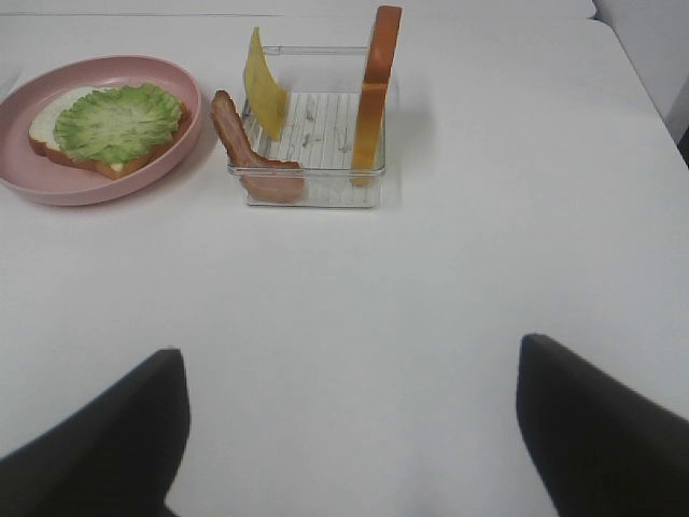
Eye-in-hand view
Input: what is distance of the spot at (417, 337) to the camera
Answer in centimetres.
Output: 39.3 centimeters
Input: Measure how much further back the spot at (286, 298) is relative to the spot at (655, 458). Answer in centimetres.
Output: 34.5 centimeters
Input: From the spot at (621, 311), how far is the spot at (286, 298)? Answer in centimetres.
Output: 25.2 centimeters
